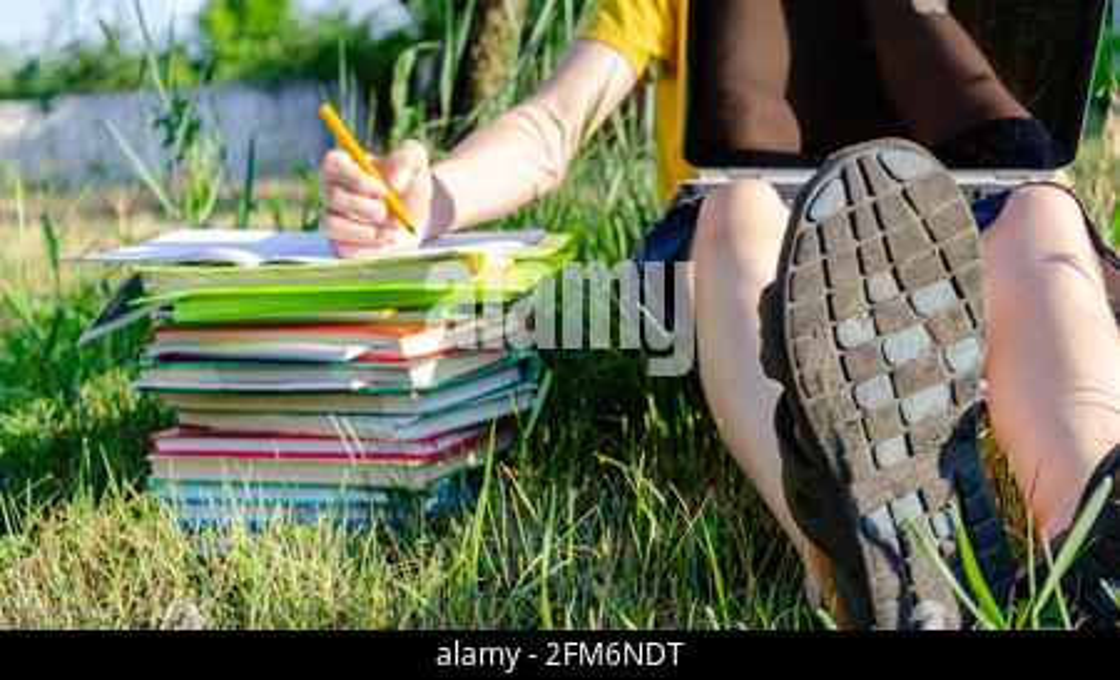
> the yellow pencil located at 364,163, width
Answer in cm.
The yellow pencil located at 364,163: about 0.7 centimetres.
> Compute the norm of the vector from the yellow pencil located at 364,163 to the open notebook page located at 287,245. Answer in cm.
10.4 centimetres or so.
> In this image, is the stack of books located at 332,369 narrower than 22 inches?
Yes
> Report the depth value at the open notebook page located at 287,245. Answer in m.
1.525 metres or so.
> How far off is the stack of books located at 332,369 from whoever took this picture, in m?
The depth is 1.461 metres.
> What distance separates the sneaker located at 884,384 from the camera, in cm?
Close to 121.8 centimetres.
